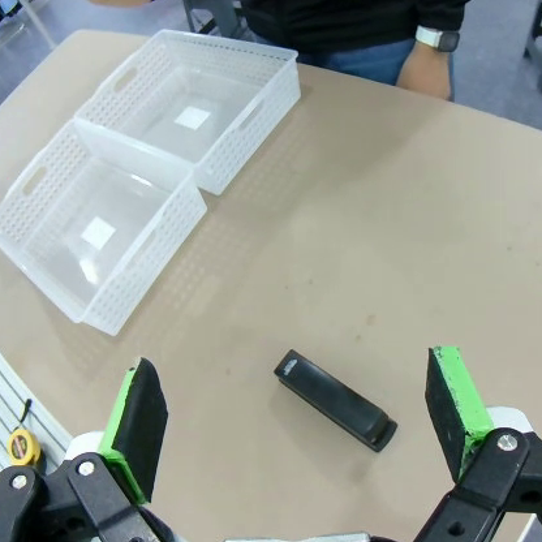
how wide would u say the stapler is about 1.2 inches
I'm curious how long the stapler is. about 4.7 inches
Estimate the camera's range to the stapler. about 15.3 inches
